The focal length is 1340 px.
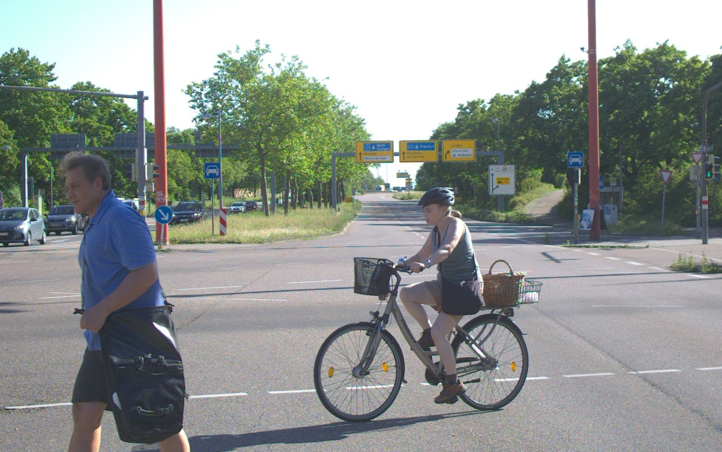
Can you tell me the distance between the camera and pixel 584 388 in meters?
11.4

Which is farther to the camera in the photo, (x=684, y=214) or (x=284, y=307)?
(x=684, y=214)

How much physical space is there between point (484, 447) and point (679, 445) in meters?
1.30

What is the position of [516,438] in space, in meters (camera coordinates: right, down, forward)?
(1.05, 1.42, 9.05)

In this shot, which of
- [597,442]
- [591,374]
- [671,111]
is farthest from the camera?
[671,111]

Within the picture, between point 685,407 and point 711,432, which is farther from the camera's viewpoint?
point 685,407

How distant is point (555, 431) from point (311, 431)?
1715 mm

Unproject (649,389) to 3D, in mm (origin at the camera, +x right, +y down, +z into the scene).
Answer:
(2448, 1378, 11404)

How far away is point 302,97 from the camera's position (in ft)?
262

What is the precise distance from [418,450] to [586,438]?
1.28 meters

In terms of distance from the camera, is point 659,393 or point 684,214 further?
point 684,214

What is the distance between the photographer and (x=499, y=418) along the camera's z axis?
9801mm

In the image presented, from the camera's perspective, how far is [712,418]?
10.0 meters

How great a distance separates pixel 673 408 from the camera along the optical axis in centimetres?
1038

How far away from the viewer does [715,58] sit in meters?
72.7

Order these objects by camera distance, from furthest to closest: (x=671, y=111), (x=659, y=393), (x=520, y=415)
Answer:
(x=671, y=111)
(x=659, y=393)
(x=520, y=415)

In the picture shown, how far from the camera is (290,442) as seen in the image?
884 cm

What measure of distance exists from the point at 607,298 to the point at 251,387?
11.0 m

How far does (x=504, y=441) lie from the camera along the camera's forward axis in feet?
29.4

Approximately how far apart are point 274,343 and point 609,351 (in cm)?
361

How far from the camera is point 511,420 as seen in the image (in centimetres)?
981

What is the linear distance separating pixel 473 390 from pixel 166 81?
3934 cm

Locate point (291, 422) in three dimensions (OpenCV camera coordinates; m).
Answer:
(-0.50, 1.40, 9.62)
